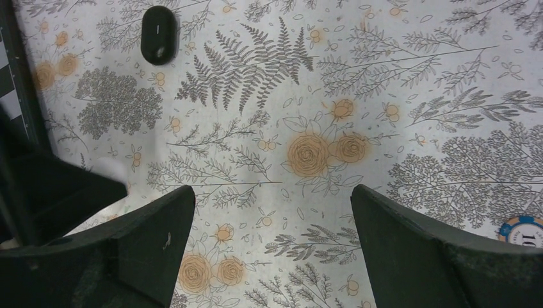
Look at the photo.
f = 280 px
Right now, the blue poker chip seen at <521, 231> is 8.7 inches from the gripper tips.
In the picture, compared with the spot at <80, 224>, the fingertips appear higher.
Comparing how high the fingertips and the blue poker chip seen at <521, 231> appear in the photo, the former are higher.
